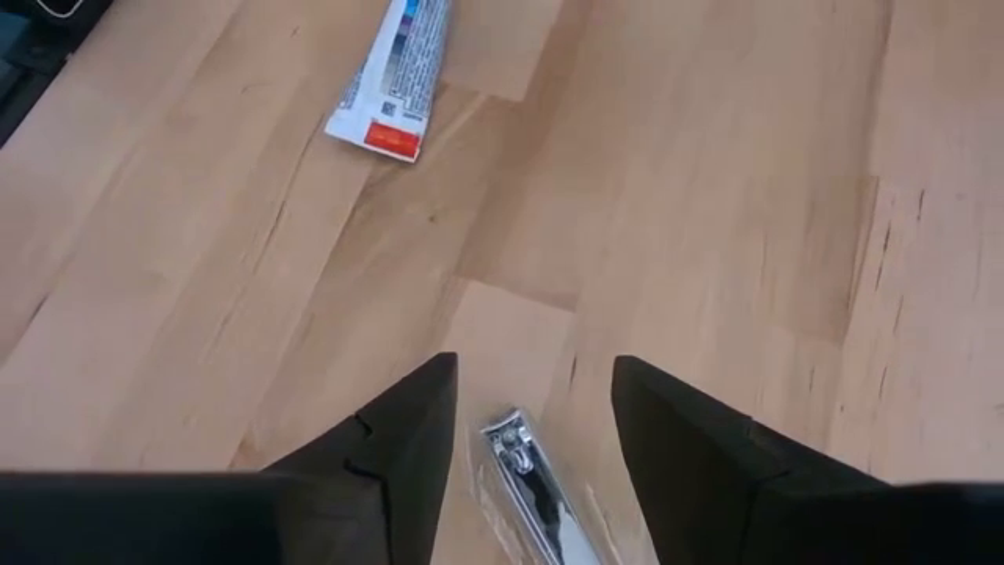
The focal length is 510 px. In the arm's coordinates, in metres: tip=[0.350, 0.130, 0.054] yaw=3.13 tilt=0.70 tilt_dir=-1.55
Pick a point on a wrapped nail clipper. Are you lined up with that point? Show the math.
Wrapped nail clipper: pixel (526, 470)
Where the gripper would land if lowered straight down: (535, 405)
Error right in the picture ~ -0.004 m
Error up in the picture ~ -0.019 m
Picture right, in the arm's axes = (cos(yaw), sin(yaw)) = (cos(3.13), sin(3.13)) = (-1.000, 0.012)
Picture up, in the arm's axes = (-sin(yaw), cos(yaw)) = (-0.012, -1.000)
Move = error right * picture right + error up * picture up = -0.004 * (-1.000, 0.012) + (-0.019) * (-0.012, -1.000) = (0.004, 0.019) m
New position = tip + move = (0.350, 0.130) + (0.004, 0.019) = (0.354, 0.149) m
Distance to move = sqrt(0.004**2 + 0.019**2) = 0.019 m
Lined up (within 0.02 m)? 0.019 < 0.02, so yes
